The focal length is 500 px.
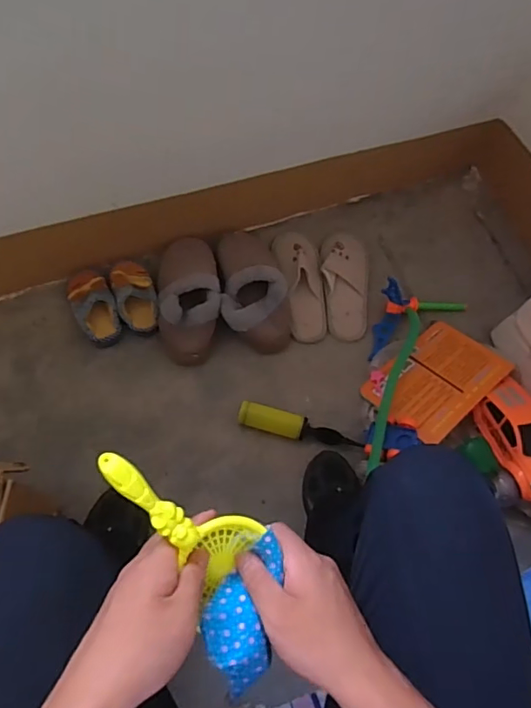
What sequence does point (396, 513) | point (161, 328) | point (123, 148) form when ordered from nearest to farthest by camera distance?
point (396, 513), point (123, 148), point (161, 328)

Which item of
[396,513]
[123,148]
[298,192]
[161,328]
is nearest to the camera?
[396,513]

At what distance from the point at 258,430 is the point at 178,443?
149 millimetres

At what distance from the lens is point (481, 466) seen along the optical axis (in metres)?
0.863

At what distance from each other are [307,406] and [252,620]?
0.608m

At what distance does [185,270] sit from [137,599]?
75.4 centimetres

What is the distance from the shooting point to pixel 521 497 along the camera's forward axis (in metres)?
0.859

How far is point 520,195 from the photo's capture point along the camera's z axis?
115.0 centimetres

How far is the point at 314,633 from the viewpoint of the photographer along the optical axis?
0.353 m

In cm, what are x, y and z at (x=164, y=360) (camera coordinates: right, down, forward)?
(-19.5, 1.3, 96.3)

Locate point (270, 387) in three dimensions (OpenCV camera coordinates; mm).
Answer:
(9, 66, 987)

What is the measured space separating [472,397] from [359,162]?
55.9 centimetres

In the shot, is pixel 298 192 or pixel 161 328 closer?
pixel 161 328

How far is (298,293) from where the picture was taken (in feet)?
3.423

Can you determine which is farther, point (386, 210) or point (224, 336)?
point (386, 210)

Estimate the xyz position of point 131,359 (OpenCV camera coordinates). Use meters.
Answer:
(-0.260, 0.011, 0.969)

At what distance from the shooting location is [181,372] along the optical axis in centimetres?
96.2

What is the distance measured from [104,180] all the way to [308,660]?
82.4 centimetres

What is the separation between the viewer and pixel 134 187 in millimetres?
924

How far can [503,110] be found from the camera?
3.601 feet

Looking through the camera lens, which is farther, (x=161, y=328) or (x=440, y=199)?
(x=440, y=199)

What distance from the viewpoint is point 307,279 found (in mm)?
1049

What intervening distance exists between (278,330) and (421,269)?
1.285 feet
